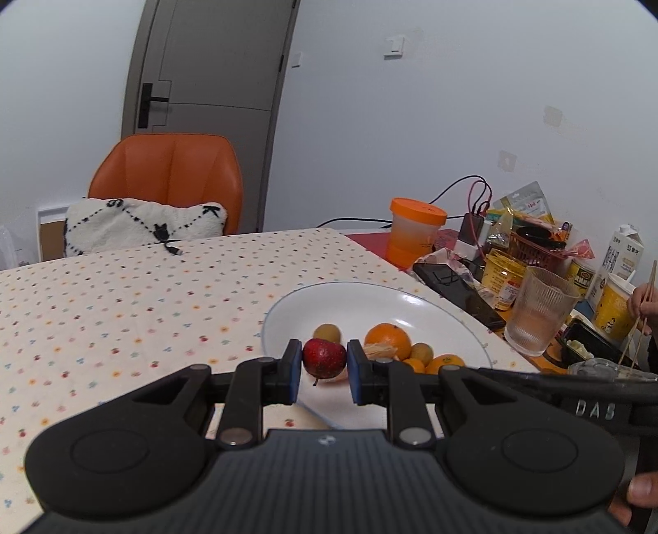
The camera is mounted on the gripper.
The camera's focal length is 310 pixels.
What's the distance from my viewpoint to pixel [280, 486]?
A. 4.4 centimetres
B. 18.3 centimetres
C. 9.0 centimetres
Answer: A
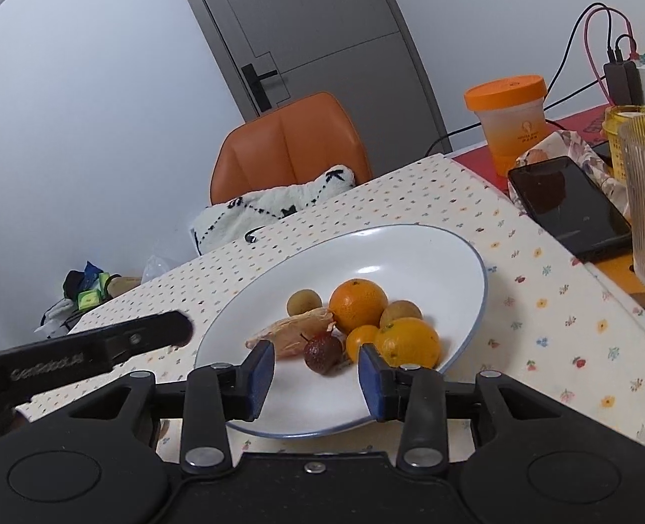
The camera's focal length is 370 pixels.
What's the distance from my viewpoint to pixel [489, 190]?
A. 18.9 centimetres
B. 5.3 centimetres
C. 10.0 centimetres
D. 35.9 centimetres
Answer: D
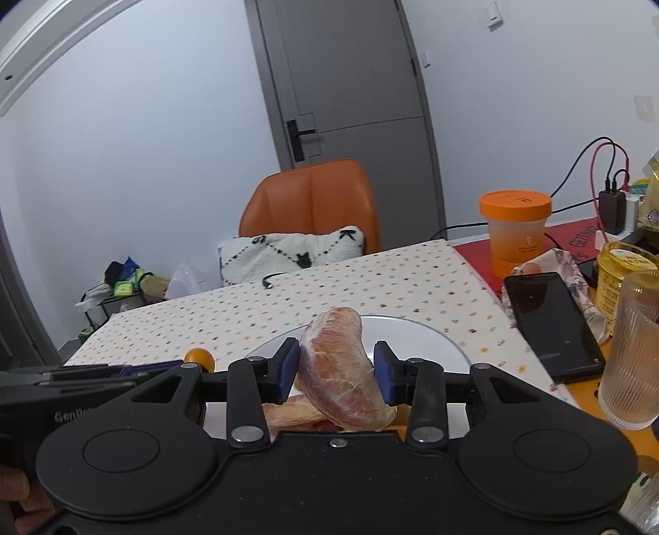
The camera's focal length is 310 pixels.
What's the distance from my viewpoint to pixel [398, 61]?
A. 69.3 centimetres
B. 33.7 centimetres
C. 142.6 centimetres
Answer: C
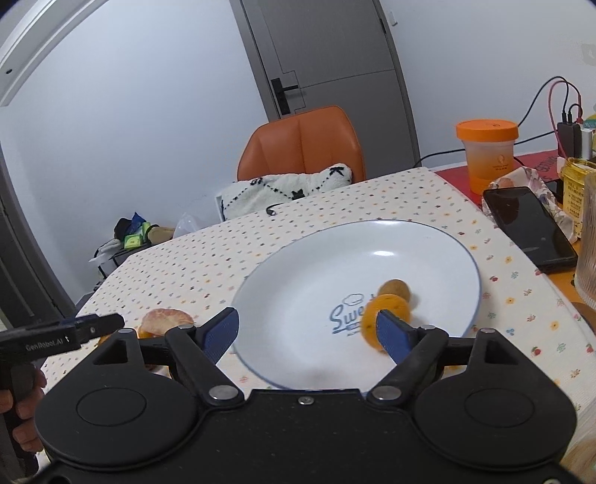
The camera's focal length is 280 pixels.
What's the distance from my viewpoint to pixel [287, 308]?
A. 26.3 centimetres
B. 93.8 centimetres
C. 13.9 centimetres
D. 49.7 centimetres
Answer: A
